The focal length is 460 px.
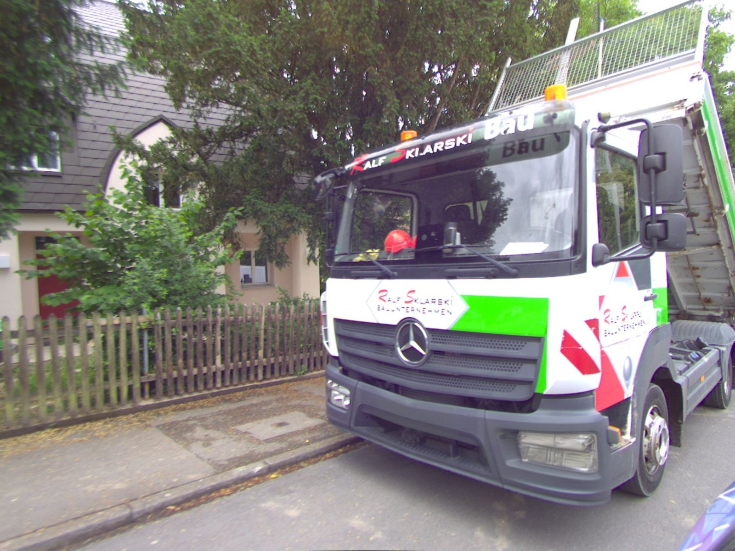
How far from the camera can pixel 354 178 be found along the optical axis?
3.93 metres

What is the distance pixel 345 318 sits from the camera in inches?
143

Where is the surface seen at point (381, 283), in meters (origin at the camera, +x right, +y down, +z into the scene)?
(0.10, 0.05, 3.30)

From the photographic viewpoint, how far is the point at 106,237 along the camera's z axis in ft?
19.3

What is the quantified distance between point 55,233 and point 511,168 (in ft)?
18.9

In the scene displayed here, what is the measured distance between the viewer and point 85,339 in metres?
5.39

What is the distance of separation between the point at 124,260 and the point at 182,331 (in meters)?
1.46

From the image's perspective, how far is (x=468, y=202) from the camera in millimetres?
4404

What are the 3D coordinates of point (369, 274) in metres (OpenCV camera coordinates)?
(0.01, -0.01, 3.42)

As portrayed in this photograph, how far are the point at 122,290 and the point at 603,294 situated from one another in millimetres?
4775

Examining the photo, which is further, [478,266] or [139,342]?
[139,342]

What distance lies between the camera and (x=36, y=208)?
1091cm

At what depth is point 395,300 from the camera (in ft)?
10.5

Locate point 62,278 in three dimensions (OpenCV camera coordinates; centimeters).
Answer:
(-377, 3, 566)

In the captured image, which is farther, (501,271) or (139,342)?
(139,342)

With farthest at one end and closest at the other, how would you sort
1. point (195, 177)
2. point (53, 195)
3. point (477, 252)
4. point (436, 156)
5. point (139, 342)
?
point (53, 195) > point (195, 177) > point (139, 342) > point (436, 156) > point (477, 252)

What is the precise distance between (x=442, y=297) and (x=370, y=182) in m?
1.45

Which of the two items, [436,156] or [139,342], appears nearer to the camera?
[436,156]

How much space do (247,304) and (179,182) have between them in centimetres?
383

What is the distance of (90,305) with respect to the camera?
5197 millimetres

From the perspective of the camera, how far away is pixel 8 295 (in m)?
10.8

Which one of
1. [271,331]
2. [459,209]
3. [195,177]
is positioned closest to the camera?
[459,209]

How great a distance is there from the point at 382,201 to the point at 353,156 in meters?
0.69
